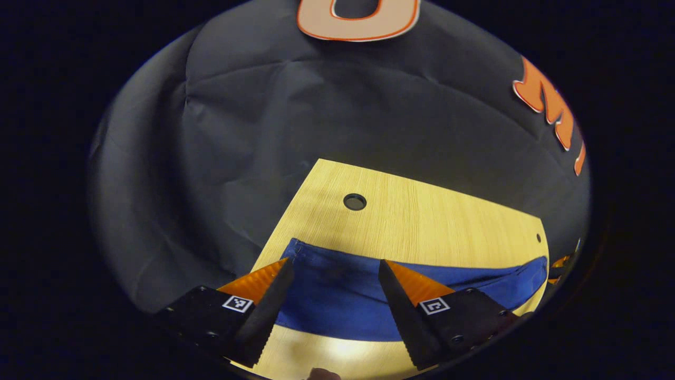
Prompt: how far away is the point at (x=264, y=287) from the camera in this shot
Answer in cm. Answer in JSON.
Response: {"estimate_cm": 8.6}

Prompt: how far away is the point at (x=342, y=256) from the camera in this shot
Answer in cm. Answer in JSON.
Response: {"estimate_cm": 26.6}

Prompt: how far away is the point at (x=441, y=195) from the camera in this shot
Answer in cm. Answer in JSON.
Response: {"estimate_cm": 41.0}

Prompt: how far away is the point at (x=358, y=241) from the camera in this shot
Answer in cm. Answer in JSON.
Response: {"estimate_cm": 29.4}

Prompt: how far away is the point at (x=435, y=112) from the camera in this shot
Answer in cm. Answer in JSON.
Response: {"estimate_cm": 26.5}

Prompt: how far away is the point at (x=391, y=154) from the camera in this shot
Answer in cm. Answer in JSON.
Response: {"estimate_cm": 39.4}

